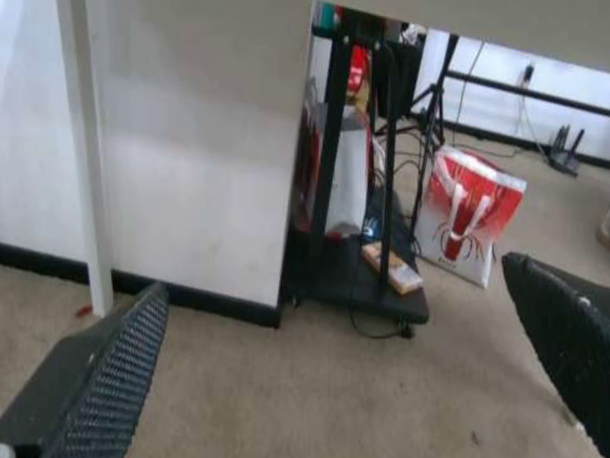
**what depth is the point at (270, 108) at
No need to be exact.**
84 cm.

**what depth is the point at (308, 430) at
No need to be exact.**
83 cm.

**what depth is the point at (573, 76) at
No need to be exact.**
270 cm.

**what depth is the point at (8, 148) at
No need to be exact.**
91 cm.

